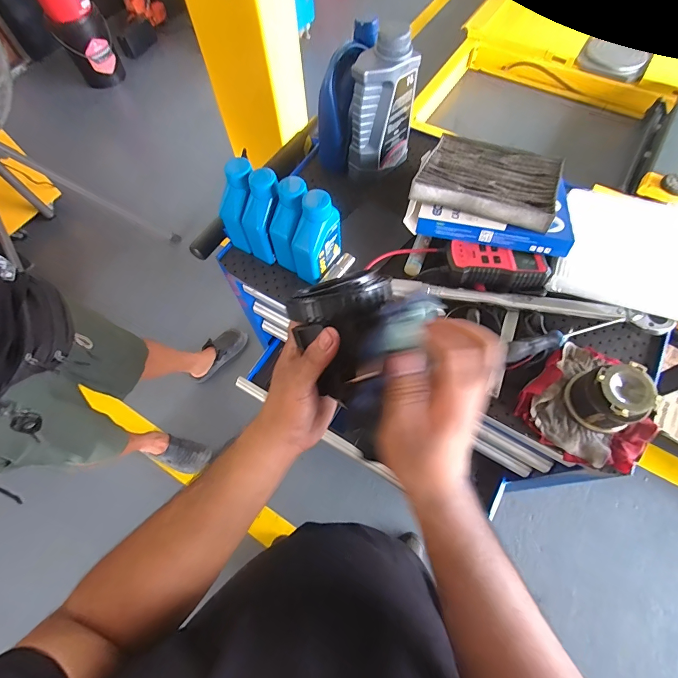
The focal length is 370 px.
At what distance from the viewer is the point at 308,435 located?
0.350 m

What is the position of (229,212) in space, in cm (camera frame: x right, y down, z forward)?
(-17.0, -19.7, 57.3)

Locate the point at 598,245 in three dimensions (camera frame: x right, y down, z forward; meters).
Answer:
(0.429, -0.154, 0.607)

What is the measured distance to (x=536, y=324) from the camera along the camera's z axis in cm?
53.9

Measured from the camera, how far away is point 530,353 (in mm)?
504

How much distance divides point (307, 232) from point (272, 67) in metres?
0.678

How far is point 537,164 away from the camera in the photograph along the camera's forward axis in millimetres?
626

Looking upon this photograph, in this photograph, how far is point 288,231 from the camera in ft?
1.795

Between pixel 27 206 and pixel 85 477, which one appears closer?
pixel 85 477

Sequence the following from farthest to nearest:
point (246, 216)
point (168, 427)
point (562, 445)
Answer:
point (168, 427), point (246, 216), point (562, 445)

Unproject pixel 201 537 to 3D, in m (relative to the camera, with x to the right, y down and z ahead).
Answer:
(-0.119, 0.172, 0.319)

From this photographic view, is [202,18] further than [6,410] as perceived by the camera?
Yes

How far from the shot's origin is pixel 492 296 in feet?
1.830

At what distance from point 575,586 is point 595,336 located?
3.619 feet

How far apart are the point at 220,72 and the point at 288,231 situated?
928mm

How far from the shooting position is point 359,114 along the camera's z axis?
0.598 m

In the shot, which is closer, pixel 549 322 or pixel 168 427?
pixel 549 322

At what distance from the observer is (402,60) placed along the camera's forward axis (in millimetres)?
569

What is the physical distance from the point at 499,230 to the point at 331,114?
349 millimetres

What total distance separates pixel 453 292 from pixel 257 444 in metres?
0.383

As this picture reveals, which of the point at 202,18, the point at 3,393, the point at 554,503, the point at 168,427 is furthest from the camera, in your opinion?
the point at 168,427

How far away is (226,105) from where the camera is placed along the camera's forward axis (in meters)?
1.213
